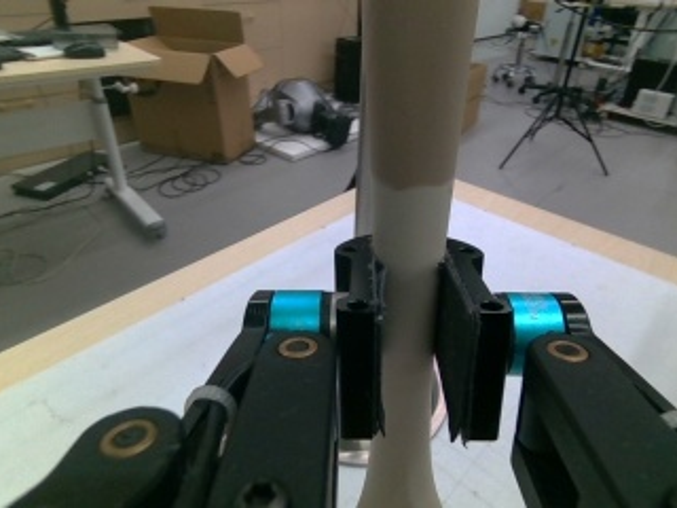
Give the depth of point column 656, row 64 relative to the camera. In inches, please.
Somewhere near 116.7 inches.
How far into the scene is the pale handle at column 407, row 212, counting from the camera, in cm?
8.2 centimeters or so.
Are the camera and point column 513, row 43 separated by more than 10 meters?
No
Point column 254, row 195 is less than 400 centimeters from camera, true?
Yes
